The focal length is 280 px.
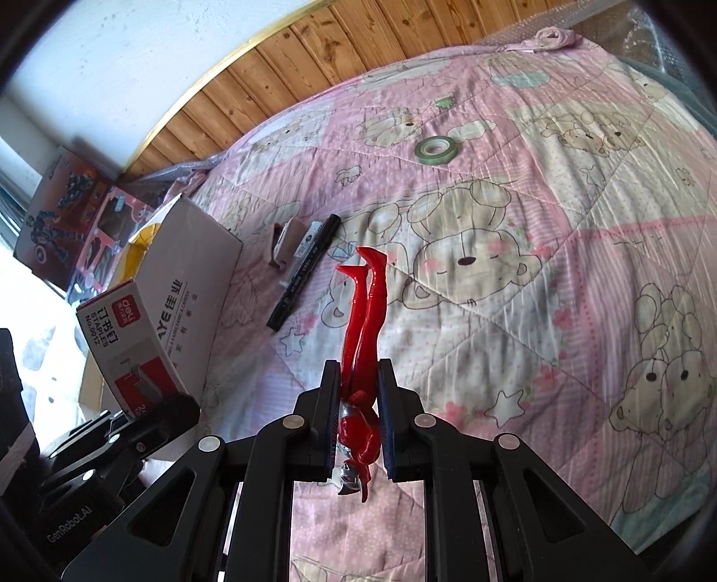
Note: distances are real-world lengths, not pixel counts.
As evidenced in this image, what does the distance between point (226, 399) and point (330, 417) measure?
0.741 ft

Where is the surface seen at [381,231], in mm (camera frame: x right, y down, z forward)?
(25, -63, 259)

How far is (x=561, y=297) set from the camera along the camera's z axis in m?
0.15

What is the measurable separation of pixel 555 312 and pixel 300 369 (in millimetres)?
207

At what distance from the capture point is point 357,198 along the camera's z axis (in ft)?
0.97

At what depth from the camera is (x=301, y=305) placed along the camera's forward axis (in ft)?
0.86

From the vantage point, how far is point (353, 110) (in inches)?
16.54

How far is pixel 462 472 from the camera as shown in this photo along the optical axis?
5.7 centimetres

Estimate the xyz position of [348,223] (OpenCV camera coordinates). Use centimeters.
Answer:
(-0.7, -7.7, 28.4)

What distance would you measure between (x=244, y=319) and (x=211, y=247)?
4.29 inches

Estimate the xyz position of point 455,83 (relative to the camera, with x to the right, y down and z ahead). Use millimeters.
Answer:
(165, -348, 330)

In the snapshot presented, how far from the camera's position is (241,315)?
30.2 centimetres

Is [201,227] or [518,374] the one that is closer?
[518,374]

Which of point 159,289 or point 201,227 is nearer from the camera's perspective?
point 159,289

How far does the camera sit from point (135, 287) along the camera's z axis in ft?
0.34

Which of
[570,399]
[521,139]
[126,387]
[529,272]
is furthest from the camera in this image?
[521,139]

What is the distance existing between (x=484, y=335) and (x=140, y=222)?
89.4 cm

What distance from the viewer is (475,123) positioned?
0.27 metres

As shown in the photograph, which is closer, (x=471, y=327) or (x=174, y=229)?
(x=471, y=327)

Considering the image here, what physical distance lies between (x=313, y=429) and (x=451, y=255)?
6.96 inches

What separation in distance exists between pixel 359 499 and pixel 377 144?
0.39 m

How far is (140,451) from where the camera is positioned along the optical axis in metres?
0.08

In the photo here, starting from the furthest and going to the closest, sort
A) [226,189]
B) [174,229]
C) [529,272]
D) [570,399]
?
[226,189], [174,229], [529,272], [570,399]
